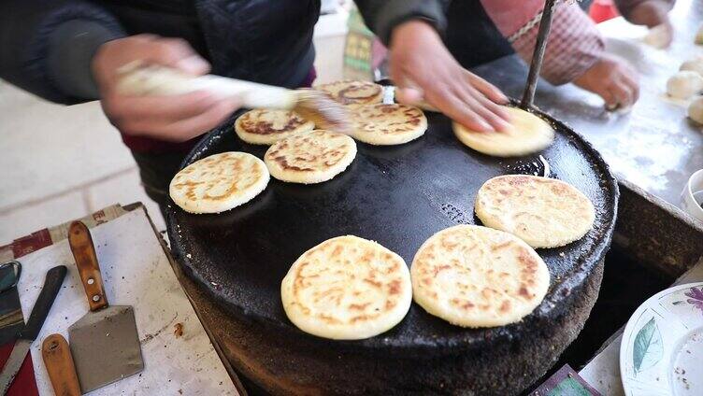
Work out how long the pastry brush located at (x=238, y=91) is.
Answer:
~229 millimeters.
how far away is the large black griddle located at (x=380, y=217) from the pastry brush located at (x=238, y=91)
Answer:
~188 millimeters.
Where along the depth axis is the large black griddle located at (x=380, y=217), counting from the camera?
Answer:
~580 millimeters.
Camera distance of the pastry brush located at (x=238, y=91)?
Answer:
~558 millimeters.
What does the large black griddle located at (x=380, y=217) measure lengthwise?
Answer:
~456 millimeters.
